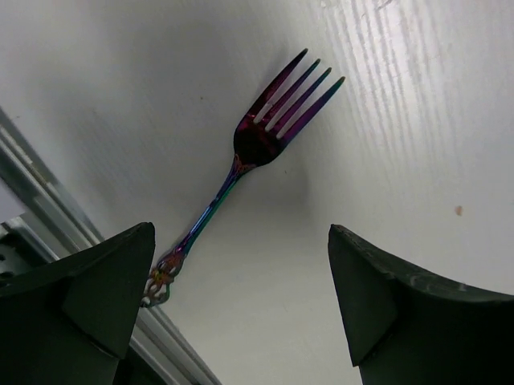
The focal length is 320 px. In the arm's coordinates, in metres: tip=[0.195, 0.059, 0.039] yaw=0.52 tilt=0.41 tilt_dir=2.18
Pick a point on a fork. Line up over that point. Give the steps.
Fork: at (258, 144)
Where the gripper would land: (244, 195)
Gap right in the image ≈ 0.008 m
Gap up in the image ≈ 0.031 m
Image right, in the arm's axes = (cos(yaw), sin(yaw)) = (cos(0.52), sin(0.52)) = (0.868, 0.497)
Image up, in the arm's axes = (-sin(yaw), cos(yaw)) = (-0.497, 0.868)
Move = gap right × image right + gap up × image up = 0.008 × (0.868, 0.497) + 0.031 × (-0.497, 0.868) = (-0.008, 0.031) m
Goal = tip + move = (0.195, 0.059) + (-0.008, 0.031) = (0.187, 0.090) m
Length of the move = √((-0.008)² + 0.031²) = 0.032 m
Lined up before moving (within 0.02 m)? 0.032 ≥ 0.02, so no
